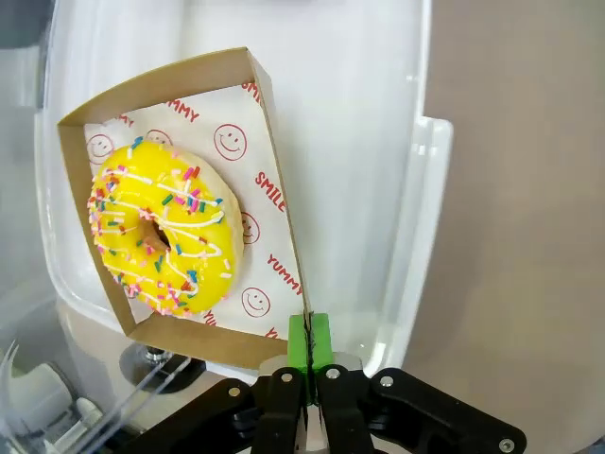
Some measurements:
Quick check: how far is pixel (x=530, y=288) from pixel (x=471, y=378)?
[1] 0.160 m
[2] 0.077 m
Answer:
2
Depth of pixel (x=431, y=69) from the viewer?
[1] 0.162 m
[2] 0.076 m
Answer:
1
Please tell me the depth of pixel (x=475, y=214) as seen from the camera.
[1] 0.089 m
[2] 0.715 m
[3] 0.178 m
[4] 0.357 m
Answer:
3
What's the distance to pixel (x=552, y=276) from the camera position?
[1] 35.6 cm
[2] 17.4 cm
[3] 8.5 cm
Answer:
2
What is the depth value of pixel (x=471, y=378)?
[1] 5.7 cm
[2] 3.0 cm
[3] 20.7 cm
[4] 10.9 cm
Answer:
3
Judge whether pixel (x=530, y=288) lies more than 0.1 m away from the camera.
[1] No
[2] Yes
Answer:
2
